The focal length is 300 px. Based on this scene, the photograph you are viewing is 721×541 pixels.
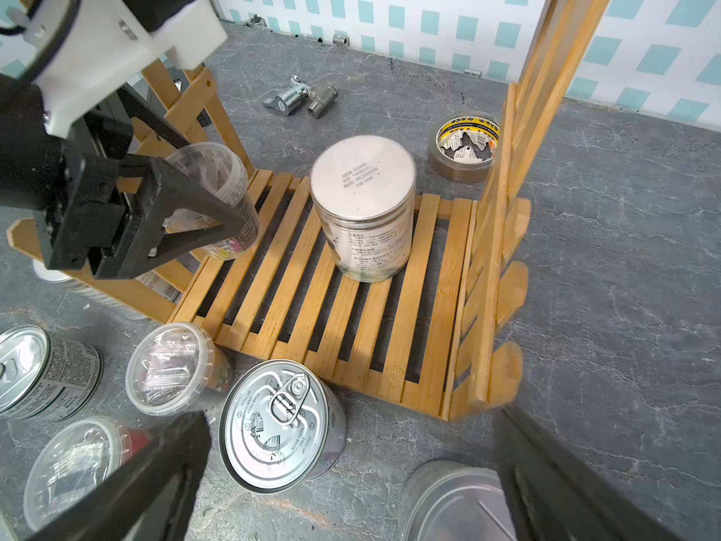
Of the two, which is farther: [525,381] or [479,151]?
[479,151]

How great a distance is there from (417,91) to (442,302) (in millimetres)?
336

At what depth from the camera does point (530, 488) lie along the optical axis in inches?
3.28

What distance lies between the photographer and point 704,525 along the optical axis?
0.224 metres

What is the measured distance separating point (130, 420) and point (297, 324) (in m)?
0.187

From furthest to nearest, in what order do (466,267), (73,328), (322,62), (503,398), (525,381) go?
(322,62) → (73,328) → (466,267) → (525,381) → (503,398)

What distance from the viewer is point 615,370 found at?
271 mm

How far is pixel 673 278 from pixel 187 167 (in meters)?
0.447

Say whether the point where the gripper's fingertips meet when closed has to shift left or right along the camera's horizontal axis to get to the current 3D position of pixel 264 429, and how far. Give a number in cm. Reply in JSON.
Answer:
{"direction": "left", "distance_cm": 6.2}

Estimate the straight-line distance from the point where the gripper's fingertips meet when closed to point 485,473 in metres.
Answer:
0.094

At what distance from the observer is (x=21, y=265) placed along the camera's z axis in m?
0.399

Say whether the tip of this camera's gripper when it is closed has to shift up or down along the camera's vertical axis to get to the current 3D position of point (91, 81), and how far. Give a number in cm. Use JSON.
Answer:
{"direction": "up", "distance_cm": 13.0}

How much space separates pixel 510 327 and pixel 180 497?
0.941 feet

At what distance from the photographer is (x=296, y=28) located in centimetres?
62.0

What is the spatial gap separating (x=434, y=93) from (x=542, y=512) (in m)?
0.496

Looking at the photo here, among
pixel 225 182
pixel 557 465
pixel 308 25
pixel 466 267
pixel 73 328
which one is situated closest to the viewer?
pixel 557 465

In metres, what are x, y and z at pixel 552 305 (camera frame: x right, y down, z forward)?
(0.185, 0.031, 0.301)

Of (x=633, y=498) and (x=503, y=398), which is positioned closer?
(x=503, y=398)

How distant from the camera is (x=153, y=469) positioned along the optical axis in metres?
0.072

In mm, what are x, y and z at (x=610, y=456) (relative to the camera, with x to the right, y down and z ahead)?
(193, 134, 245)

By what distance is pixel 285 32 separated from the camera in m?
0.633

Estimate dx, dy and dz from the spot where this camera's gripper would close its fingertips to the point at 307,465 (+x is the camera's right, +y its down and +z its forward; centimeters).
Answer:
(-3.1, 6.6, 9.6)

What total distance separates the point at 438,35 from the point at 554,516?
1.959 feet

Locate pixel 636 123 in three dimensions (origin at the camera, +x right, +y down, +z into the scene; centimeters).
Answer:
(35.2, -17.6, 39.5)

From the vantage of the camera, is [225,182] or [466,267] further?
[466,267]

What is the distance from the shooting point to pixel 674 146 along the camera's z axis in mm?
372

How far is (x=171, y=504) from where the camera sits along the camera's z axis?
0.267 feet
